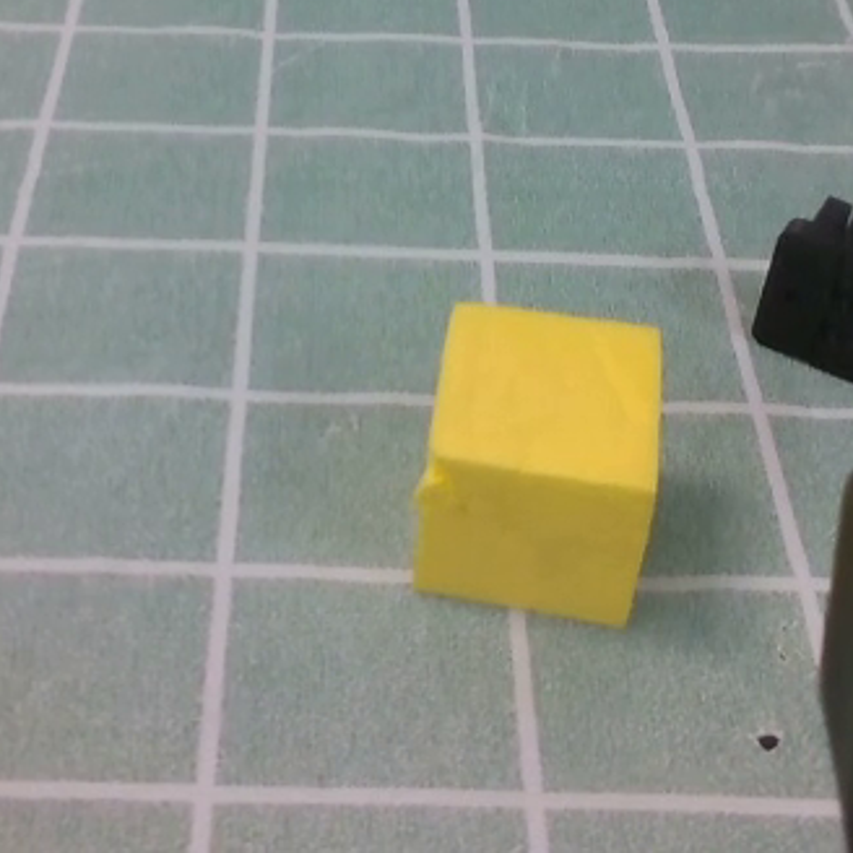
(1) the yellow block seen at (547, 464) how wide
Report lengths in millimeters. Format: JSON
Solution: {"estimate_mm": 35}
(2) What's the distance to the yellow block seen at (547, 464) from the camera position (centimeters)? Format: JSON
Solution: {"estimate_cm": 23.7}
